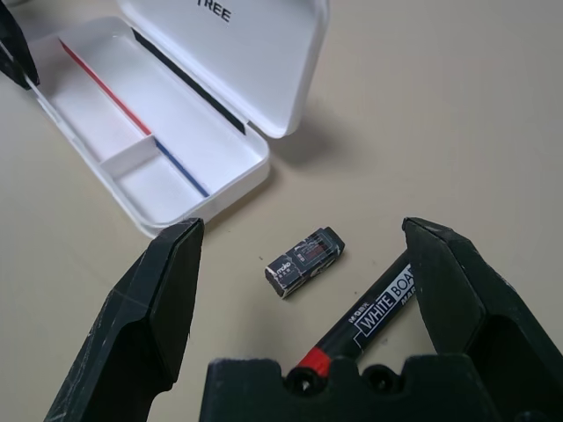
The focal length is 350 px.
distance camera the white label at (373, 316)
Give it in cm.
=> 16.2 cm
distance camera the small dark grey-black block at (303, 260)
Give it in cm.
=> 17.6 cm
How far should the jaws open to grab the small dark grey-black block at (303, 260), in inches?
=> 0.7 in
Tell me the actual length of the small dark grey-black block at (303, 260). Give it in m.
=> 0.043 m
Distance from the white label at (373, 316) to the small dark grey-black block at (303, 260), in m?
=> 0.042 m
